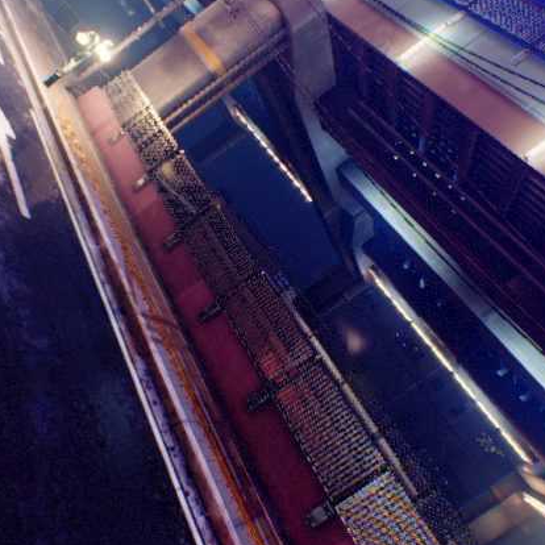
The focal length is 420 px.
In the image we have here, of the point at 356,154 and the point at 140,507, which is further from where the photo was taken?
the point at 356,154

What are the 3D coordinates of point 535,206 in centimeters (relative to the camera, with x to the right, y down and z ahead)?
(756, -198, 1259)

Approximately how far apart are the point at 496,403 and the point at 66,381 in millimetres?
28238

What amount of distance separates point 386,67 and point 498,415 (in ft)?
89.0

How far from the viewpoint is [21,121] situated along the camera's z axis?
936 centimetres

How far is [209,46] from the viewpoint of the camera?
1519 cm

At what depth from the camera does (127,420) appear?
20.0 ft

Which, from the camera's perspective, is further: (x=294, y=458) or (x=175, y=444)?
(x=294, y=458)

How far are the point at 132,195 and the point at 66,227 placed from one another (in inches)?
161

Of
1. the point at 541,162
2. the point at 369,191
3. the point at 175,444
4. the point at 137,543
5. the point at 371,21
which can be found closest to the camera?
the point at 137,543

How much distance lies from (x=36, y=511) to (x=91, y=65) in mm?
24910

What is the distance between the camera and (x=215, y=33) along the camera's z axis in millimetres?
15349

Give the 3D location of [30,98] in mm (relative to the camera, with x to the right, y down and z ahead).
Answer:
(-6716, -4856, 10968)

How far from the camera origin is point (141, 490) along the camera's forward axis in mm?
5482

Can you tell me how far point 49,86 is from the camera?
12319mm

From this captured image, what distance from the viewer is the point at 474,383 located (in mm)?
29799

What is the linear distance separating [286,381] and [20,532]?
5.62 metres

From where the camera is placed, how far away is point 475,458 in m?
44.8

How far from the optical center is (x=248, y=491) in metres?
7.75

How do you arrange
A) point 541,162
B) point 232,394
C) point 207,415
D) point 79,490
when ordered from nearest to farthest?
1. point 79,490
2. point 207,415
3. point 232,394
4. point 541,162

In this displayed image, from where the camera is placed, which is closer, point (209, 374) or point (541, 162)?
point (209, 374)

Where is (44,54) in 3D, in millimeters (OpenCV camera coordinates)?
(-8559, -8169, 14701)

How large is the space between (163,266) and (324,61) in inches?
447
